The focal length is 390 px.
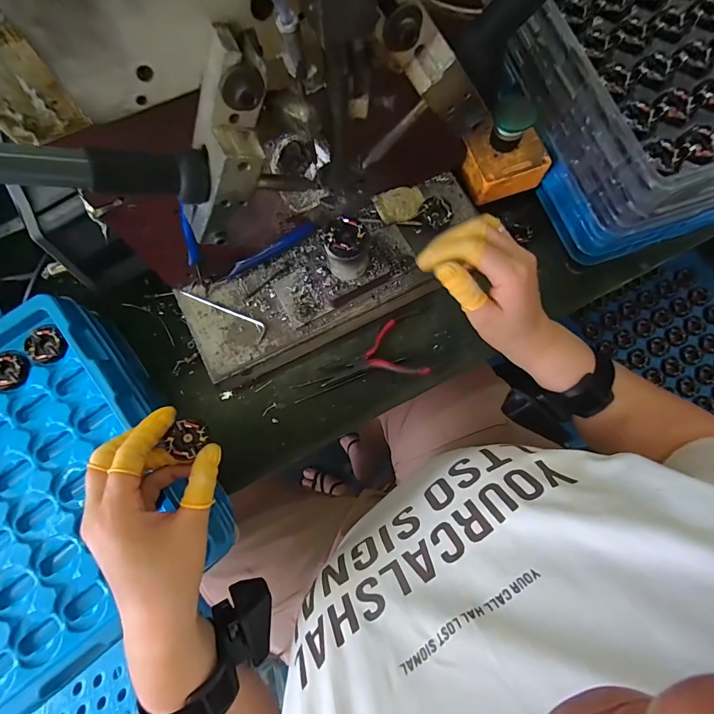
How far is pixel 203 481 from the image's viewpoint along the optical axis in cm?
27.1

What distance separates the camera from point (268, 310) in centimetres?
35.7

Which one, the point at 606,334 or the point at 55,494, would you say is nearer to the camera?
the point at 55,494

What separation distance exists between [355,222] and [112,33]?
0.179 m

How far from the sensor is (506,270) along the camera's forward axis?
11.47 inches

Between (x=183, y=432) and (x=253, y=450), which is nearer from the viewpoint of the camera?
(x=183, y=432)

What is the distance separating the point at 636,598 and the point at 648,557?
23 millimetres

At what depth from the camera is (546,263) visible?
43.8 cm

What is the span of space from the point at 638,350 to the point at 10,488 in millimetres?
836

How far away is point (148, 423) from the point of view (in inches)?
10.47

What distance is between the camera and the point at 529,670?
182mm

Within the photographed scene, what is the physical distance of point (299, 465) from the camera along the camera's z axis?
0.924 meters

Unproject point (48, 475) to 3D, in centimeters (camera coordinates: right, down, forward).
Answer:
(-25.3, 9.7, 31.7)

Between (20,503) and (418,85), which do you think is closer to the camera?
(418,85)

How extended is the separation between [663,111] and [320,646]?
19.27 inches

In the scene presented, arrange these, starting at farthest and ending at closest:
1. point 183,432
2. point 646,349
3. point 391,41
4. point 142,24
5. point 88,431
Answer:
point 646,349
point 88,431
point 183,432
point 391,41
point 142,24

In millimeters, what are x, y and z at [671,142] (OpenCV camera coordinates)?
(257, -175, 316)

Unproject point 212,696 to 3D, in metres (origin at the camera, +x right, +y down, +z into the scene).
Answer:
(-0.100, 0.235, 0.268)

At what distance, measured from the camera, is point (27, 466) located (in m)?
0.319

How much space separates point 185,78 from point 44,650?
1.305 feet

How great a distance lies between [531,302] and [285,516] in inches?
17.92

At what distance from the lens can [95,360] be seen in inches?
12.68

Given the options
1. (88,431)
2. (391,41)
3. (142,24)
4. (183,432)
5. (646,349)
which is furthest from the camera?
(646,349)
